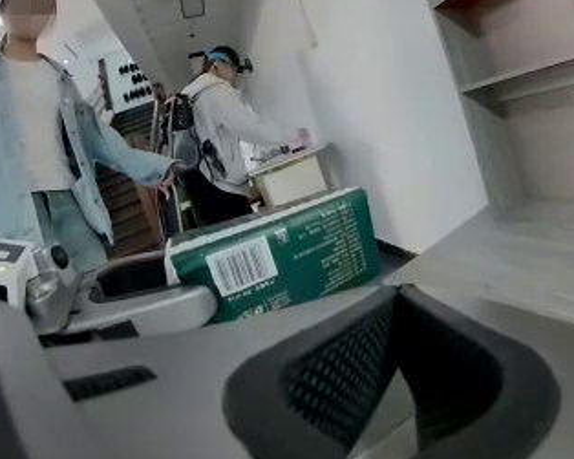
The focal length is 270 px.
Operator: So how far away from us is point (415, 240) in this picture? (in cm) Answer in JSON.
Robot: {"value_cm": 124.8}
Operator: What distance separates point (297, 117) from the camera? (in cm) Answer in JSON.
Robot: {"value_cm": 217.1}
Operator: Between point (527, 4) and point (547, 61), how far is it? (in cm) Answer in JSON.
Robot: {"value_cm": 20.3}
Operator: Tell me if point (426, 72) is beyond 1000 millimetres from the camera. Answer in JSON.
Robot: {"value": false}
